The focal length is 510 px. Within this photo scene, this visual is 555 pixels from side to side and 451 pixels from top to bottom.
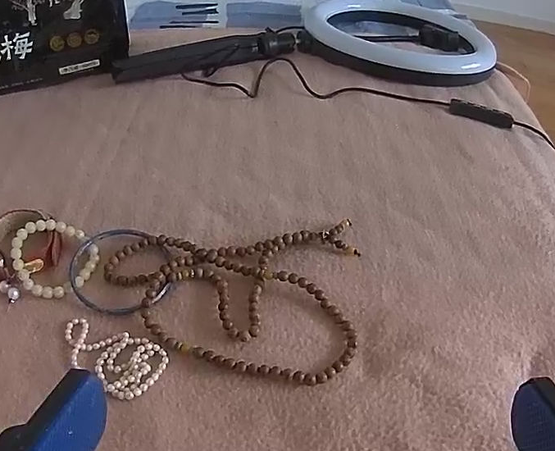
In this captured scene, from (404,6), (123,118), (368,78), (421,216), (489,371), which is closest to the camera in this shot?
(489,371)

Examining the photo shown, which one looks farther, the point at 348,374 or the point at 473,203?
the point at 473,203

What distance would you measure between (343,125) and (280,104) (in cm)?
6.8

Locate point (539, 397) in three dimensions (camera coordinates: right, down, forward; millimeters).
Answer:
(54, 36, 91)

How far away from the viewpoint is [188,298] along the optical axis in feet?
1.024

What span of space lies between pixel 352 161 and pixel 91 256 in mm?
225

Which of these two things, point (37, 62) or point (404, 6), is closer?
point (37, 62)

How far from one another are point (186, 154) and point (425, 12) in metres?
0.471

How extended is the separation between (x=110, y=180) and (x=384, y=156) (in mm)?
233

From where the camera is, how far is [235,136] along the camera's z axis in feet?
1.459

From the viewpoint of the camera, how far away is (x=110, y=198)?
379 millimetres

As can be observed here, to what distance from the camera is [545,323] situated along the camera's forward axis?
12.07 inches

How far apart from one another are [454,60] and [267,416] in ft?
1.460

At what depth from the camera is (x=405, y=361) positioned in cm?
28.6

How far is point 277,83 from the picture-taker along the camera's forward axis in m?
0.520

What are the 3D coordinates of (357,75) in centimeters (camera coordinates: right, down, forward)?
(8.7, -16.7, 53.9)

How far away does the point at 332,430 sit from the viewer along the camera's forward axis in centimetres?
25.3

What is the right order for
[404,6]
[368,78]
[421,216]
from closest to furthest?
[421,216], [368,78], [404,6]

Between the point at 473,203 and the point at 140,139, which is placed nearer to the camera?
the point at 473,203

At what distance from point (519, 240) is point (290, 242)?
179mm

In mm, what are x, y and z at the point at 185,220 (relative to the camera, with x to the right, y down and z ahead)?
(-67, -4, 363)

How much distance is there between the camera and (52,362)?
0.273 metres

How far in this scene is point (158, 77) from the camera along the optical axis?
1.715ft
